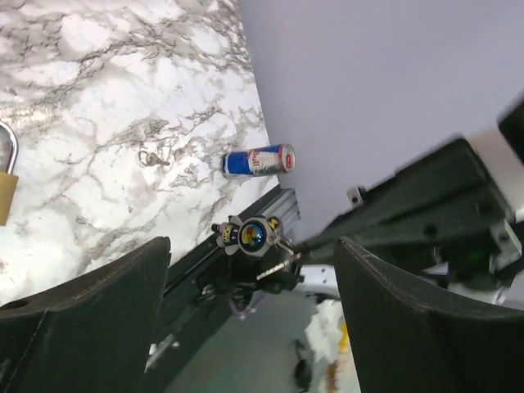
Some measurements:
<question>How far away along the pointing direction is the blue can from the gripper fingertips (centimetres)? Tell me briefly.</question>
<answer>Around 32.3 cm forward.</answer>
<question>How far away along the pointing direction is the small padlock from the gripper fingertips (centimetres)? Tell me briefly.</question>
<answer>Around 13.1 cm forward.</answer>
